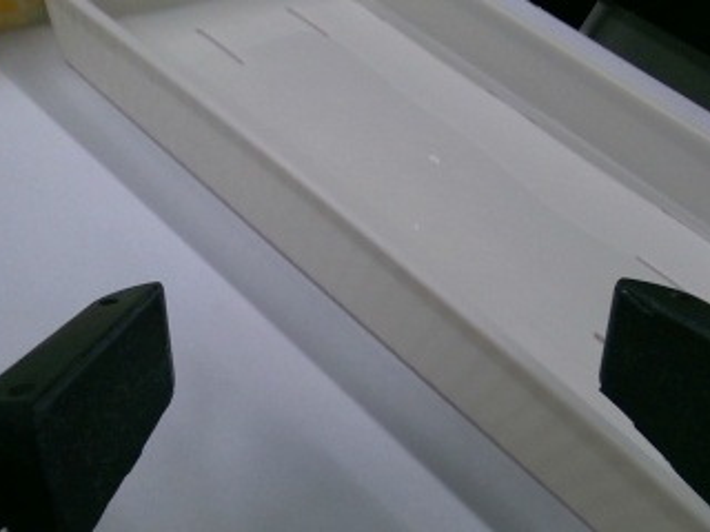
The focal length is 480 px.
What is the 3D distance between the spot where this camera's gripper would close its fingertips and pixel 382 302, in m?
0.036

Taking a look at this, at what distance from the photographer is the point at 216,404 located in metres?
0.136

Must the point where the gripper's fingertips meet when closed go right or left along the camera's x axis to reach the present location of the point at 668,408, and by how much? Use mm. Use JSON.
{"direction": "right", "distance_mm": 45}

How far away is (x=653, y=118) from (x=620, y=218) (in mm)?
57

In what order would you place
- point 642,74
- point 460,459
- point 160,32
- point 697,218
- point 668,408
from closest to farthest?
1. point 668,408
2. point 460,459
3. point 160,32
4. point 697,218
5. point 642,74

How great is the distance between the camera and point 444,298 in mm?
131

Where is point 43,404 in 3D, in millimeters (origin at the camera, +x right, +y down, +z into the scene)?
(-37, 16, 55)

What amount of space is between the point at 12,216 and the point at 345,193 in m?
0.118

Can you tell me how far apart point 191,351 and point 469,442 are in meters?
0.090

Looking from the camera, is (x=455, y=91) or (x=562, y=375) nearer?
(x=562, y=375)

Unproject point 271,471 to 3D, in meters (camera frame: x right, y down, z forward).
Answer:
(-0.023, 0.056, 0.130)

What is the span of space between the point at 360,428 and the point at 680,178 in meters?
0.227

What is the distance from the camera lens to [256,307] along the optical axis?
0.158 metres

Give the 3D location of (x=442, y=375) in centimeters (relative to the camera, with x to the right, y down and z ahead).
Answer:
(2.7, 3.4, 14.9)

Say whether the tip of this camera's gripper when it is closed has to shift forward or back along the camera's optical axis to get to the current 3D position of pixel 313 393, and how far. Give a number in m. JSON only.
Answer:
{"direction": "forward", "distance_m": 0.034}

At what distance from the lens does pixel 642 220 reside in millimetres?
252

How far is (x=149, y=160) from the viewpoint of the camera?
0.597 ft

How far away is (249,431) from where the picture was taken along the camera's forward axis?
0.134 m

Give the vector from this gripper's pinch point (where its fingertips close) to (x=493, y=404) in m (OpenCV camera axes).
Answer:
(0.034, 0.032, 0.029)

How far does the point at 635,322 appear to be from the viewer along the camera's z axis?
8.5 cm

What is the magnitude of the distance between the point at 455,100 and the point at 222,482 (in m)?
0.229

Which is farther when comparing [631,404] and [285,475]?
[285,475]

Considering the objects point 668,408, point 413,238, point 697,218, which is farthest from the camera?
point 697,218

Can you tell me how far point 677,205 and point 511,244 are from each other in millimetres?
123

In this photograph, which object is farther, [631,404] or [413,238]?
[413,238]

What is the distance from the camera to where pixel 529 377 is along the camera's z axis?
126mm

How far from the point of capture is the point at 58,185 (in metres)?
0.164
